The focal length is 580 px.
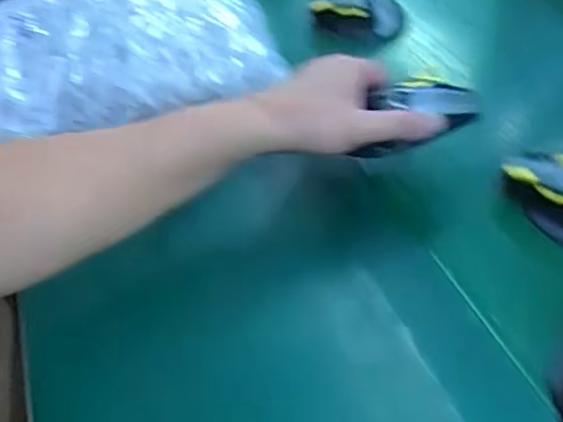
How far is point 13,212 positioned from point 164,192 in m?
0.10

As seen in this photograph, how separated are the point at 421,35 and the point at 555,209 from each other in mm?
350

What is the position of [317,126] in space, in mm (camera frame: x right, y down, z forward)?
(26, -62, 422)

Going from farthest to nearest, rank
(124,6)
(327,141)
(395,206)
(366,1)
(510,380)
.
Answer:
(366,1) → (124,6) → (395,206) → (327,141) → (510,380)

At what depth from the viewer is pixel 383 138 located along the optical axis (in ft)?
1.40

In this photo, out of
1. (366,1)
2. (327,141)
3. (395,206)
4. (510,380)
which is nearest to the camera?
(510,380)

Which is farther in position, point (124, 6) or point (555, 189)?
point (124, 6)

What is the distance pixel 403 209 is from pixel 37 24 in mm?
422

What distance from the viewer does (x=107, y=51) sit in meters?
0.57

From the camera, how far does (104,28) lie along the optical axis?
23.07 inches

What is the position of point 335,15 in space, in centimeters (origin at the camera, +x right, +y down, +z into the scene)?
(6.6, -23.8, 70.9)

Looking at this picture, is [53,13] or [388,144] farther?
[53,13]

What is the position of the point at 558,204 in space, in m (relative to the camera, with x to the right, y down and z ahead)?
(0.214, -0.005, 0.441)

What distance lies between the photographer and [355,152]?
0.44 m

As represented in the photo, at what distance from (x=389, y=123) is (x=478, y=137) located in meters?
0.53

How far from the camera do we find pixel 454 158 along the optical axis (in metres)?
0.91

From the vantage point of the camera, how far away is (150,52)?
1.845 ft

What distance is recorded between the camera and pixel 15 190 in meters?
0.37

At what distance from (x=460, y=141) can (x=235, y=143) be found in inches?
22.98

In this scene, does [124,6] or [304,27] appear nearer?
[124,6]

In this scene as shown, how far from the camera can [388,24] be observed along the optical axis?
2.333ft

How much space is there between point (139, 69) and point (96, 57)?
43mm

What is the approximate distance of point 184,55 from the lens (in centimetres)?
56.6
